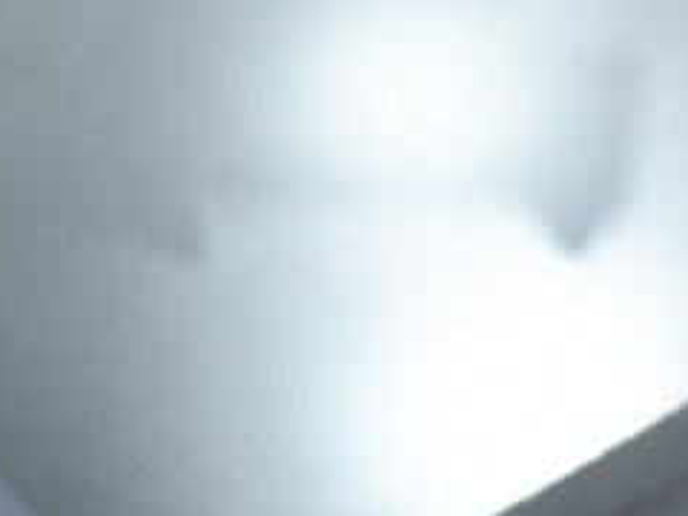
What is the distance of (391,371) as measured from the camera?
0.162 m

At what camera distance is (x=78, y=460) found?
0.566 feet

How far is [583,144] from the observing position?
0.150 metres

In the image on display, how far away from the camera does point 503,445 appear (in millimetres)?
164

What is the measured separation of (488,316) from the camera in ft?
0.520

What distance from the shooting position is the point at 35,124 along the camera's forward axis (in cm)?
15.9

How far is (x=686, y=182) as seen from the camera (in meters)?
0.150

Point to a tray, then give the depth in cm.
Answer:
[405, 210], 15.6 cm
